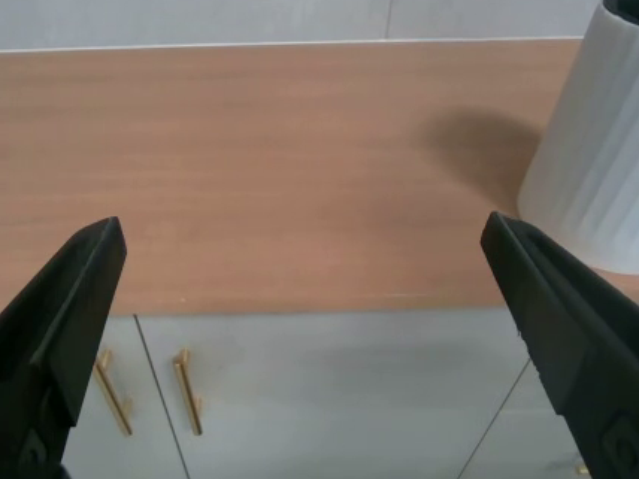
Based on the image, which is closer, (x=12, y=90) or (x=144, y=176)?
(x=144, y=176)

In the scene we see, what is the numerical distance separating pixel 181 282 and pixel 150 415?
0.233 meters

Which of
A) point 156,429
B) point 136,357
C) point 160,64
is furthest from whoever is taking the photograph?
point 160,64

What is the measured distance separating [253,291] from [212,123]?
296 mm

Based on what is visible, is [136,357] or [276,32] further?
[276,32]

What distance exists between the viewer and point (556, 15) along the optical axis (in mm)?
877

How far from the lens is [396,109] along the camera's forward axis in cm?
66.9

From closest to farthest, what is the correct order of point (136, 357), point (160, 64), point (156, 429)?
point (136, 357) < point (156, 429) < point (160, 64)

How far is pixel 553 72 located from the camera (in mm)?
780

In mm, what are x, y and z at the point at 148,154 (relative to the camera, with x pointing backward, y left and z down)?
(-573, 206, -103)

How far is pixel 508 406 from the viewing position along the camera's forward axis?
611mm

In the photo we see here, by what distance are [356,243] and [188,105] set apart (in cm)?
34.4

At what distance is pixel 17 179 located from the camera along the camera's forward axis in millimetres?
530

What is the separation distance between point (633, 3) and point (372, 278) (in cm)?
29.1

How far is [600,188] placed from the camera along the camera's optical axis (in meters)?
0.410

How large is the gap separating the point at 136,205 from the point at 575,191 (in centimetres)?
41.3

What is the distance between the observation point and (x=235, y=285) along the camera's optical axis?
0.428 metres

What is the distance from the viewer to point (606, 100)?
0.380 meters

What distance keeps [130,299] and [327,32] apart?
2.050ft

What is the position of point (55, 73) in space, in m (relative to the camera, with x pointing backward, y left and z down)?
(-0.728, 0.412, -0.260)

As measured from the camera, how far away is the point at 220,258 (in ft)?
1.483

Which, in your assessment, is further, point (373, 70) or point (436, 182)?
point (373, 70)

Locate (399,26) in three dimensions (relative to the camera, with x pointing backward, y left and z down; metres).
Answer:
(-0.858, -0.134, -0.365)
